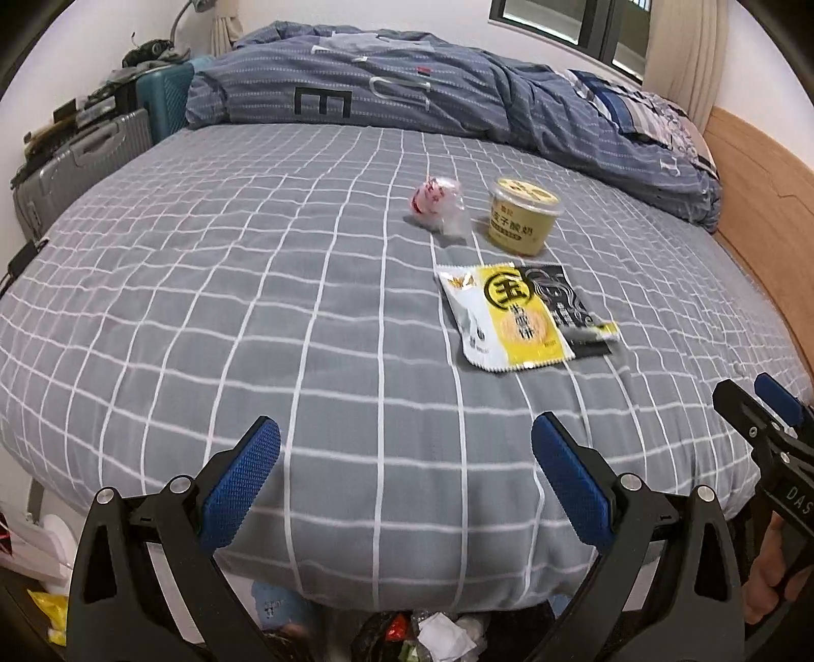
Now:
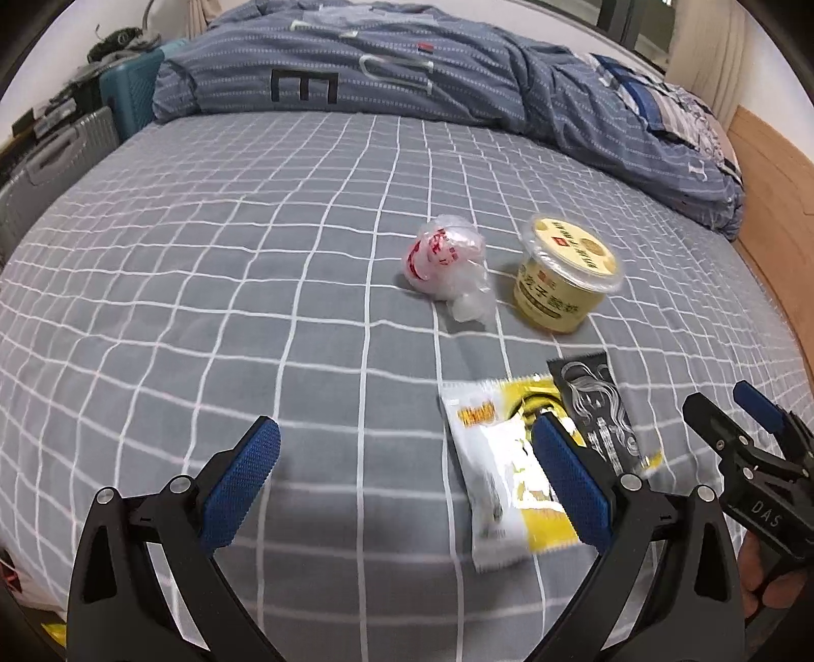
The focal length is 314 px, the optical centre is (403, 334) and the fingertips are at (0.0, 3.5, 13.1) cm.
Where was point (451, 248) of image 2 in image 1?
[440, 187]
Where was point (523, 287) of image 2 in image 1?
[493, 223]
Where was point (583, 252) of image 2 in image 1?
[532, 194]
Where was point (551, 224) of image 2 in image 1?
[510, 182]
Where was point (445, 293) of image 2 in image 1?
[437, 223]
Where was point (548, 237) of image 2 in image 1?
[506, 186]
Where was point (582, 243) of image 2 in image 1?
[533, 191]
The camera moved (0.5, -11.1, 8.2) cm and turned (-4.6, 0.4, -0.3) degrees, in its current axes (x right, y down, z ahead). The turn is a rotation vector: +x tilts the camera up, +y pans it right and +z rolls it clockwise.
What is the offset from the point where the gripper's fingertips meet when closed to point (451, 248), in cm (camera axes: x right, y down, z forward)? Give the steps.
Match in image 1: (440, 187)
Lens distortion: too large to triangulate
Estimated depth ≈ 18.7 cm
Right of the camera ≈ 2.9 cm
Down from the camera ≈ -5.3 cm
Offset = (right, down, depth) - fingertips = (2.9, -5.3, 18.7) - (0.0, 3.5, 13.1) = (2.9, -8.8, 5.6) cm
Between the fingers? no
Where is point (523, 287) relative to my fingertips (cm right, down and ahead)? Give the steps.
Match in image 1: (493, 223)
Lens distortion: too large to triangulate
Estimated depth ≈ 22.6 cm
Right of the camera ≈ 9.1 cm
Down from the camera ≈ -3.6 cm
Offset = (right, down, depth) - fingertips = (9.1, -3.6, 22.6) - (0.0, 3.5, 13.1) = (9.1, -7.1, 9.5) cm
Between the fingers? no
